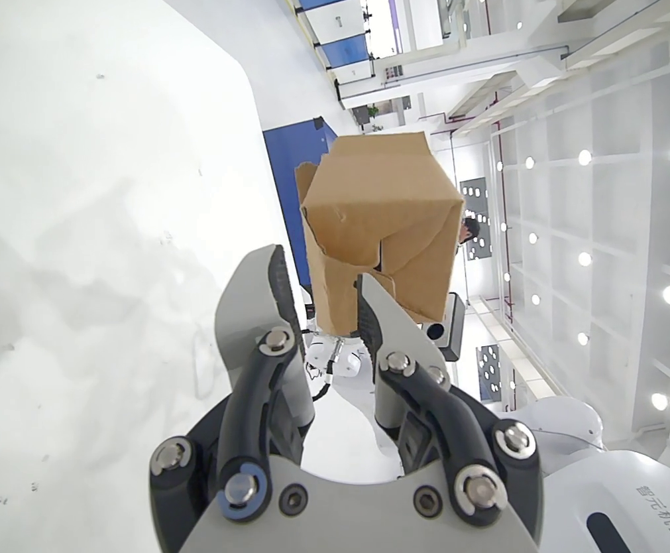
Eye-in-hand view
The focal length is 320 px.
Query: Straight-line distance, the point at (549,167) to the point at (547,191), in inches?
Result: 16.3 inches.
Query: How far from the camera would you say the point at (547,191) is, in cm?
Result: 533.3 centimeters.
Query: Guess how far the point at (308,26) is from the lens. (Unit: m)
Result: 4.475 meters.
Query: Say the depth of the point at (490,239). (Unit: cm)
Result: 686.2 centimeters.
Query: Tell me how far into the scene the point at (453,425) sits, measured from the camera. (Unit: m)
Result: 0.071 meters.
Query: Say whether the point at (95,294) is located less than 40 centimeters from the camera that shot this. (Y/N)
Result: Y.
